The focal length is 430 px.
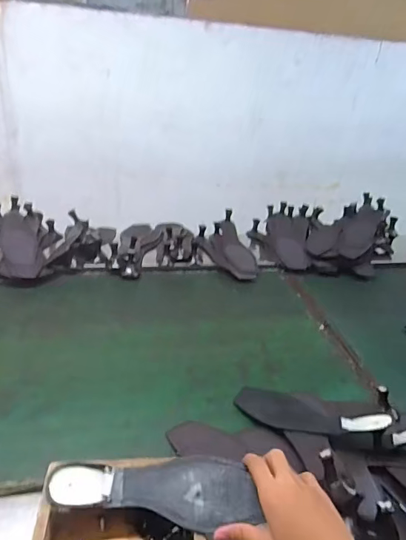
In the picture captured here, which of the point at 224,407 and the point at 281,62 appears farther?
the point at 281,62

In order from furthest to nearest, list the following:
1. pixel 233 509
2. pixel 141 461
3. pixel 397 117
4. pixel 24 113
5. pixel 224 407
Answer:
pixel 397 117
pixel 24 113
pixel 224 407
pixel 141 461
pixel 233 509

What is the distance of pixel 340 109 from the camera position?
1.973 m

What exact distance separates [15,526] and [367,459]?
0.471 metres

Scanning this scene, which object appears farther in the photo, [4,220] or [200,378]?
[4,220]

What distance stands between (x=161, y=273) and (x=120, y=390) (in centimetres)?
43.2

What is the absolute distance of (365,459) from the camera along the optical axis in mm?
617

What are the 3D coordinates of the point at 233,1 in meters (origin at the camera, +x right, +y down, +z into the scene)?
(0.170, -1.527, 2.458)

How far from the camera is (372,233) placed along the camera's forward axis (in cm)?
118.8

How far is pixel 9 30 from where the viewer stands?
62.03 inches

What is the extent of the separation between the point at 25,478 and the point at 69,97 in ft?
4.968

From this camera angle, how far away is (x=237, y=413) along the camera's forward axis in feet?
2.324

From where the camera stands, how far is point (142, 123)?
1.792 meters

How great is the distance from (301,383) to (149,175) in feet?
4.272

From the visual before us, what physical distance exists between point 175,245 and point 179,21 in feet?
3.343

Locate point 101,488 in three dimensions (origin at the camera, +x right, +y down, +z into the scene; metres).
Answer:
(-0.118, 0.255, 0.505)

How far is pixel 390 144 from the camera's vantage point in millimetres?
2244

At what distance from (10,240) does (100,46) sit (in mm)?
1008

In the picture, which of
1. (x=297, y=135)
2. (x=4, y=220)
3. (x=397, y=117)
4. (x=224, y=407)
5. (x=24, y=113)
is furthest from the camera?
(x=397, y=117)

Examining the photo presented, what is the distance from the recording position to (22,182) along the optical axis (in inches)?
71.66

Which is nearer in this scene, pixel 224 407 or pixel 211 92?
pixel 224 407

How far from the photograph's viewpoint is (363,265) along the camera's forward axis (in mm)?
1206

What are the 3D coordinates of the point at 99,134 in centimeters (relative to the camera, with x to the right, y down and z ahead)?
(-42.7, -56.2, 179.3)
